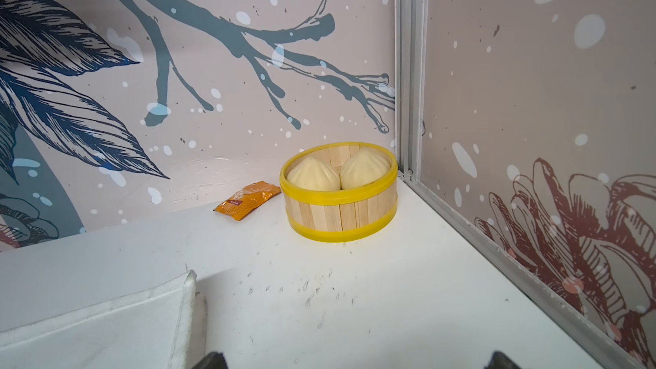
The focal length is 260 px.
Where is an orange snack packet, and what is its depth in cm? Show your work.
Location: (256, 194)
Endpoints: (226, 214), (270, 184)
Span in the image = √((270 − 226)² + (214 − 184)²) = 53 px
Actual span ≈ 9.1 cm
Distance from the camera = focal length × actual span ÷ span in the image = 260 × 9.1 ÷ 53 = 44.6 cm
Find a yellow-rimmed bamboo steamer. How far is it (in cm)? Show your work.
Location: (337, 215)
Endpoints: (285, 200), (396, 184)
Span in the image = √((396 − 285)² + (200 − 184)²) = 112 px
Actual span ≈ 14.6 cm
Distance from the camera = focal length × actual span ÷ span in the image = 260 × 14.6 ÷ 112 = 33.9 cm
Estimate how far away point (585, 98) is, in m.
0.246
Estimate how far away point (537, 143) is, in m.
0.301
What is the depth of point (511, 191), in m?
0.351
